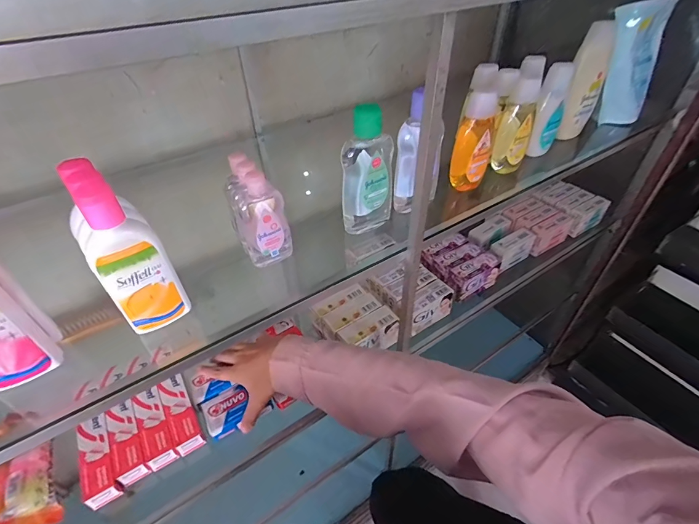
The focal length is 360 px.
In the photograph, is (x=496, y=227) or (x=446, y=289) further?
(x=496, y=227)

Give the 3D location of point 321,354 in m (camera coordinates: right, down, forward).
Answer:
(-0.032, 0.106, 0.407)

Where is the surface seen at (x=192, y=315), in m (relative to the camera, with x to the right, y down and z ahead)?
(-0.363, 0.126, 0.831)

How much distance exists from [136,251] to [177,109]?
1.410ft

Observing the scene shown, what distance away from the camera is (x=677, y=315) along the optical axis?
1.054 m

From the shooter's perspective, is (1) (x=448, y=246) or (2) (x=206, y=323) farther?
(2) (x=206, y=323)

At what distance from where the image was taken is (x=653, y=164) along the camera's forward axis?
0.759 m

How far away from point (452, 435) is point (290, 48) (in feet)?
2.303

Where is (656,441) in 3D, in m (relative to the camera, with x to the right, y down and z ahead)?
(0.185, 0.108, 0.216)

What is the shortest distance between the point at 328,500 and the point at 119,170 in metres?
0.823

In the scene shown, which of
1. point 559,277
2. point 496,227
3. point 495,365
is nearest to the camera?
point 496,227

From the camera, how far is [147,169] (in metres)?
0.701

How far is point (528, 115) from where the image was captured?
454mm

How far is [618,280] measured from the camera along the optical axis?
1.118m

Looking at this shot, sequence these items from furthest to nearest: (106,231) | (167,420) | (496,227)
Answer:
(496,227) > (167,420) > (106,231)

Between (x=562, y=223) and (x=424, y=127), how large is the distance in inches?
21.51

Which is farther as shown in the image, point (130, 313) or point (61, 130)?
point (61, 130)

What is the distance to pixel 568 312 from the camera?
1020mm

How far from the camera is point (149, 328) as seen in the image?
308 millimetres

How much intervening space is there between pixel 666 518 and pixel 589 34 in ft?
1.845

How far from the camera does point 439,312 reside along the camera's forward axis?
1.890 feet

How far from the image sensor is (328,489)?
0.836 m

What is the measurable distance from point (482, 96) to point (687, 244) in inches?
31.49
